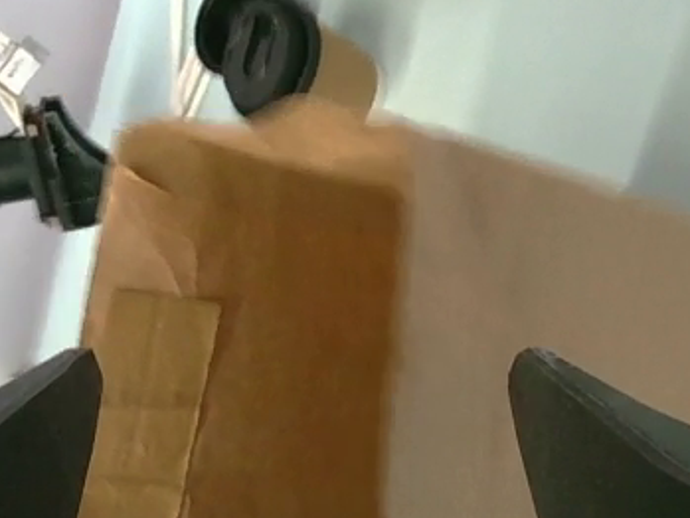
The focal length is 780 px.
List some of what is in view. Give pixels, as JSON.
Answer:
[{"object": "bag", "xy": [321, 445]}]

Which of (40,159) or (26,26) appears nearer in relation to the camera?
(40,159)

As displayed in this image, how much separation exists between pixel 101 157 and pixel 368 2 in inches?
10.37

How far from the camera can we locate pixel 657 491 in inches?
3.51

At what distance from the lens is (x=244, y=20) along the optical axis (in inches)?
21.50

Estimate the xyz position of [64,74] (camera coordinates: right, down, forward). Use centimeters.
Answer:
(-33.6, -22.1, 91.1)

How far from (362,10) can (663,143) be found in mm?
273

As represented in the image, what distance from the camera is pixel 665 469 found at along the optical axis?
0.087 meters

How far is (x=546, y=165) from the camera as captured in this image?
1.604 ft

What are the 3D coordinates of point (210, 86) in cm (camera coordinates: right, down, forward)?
(-13.0, -16.7, 74.3)

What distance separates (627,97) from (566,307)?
252 millimetres

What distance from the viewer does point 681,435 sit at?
0.325ft

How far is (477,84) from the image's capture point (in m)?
0.532

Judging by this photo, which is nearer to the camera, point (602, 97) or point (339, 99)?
point (602, 97)

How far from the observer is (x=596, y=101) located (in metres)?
0.471

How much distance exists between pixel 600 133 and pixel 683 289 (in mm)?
197

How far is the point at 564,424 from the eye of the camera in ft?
0.398
